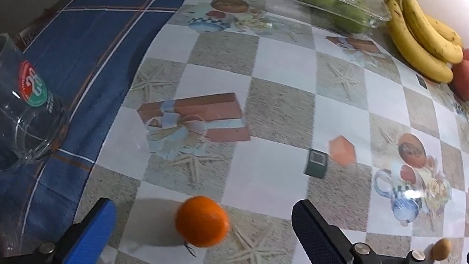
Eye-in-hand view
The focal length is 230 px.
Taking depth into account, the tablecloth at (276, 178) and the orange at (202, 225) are 3.0 inches apart.
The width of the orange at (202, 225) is 1.3 inches.
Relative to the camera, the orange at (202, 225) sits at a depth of 5.2 inches.
